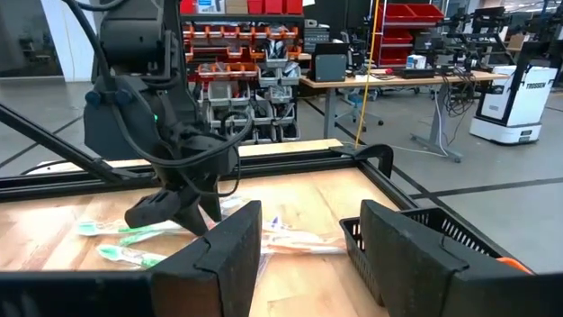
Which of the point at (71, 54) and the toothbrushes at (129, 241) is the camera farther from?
the point at (71, 54)
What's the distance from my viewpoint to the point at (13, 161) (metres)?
2.66m
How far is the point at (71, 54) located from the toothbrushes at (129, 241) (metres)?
5.61m
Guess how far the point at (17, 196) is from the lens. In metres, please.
0.53m
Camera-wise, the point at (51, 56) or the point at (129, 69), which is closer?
the point at (129, 69)
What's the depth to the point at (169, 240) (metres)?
0.42m
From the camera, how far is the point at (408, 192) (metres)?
2.22m
